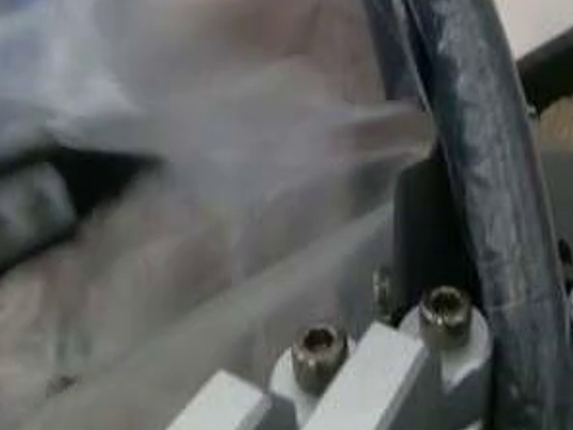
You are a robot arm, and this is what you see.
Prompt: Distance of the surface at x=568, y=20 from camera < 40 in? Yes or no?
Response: Yes.

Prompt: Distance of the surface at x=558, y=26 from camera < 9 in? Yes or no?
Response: No.

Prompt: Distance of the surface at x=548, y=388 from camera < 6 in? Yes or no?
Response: Yes.

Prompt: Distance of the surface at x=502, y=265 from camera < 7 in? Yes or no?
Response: Yes.

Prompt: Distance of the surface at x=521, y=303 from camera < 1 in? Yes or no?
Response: No.

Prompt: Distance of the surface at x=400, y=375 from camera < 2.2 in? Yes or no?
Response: No.

